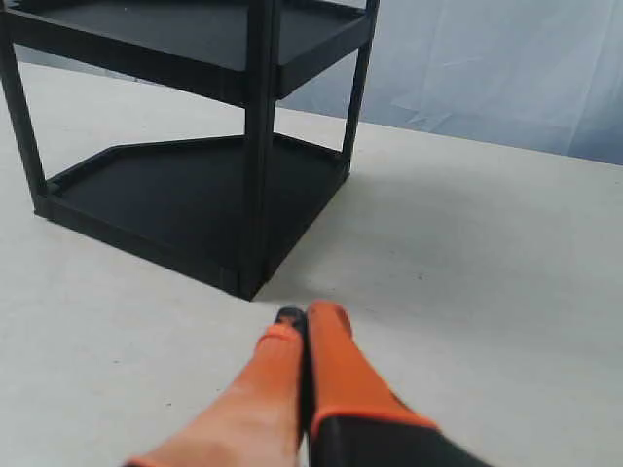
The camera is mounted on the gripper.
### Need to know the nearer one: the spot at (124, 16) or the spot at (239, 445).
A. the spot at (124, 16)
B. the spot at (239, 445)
B

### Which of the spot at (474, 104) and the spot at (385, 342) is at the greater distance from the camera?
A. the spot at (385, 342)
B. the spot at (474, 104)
B

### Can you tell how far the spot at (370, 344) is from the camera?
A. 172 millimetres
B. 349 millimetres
B

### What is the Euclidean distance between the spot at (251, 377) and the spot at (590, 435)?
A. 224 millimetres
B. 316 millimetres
B

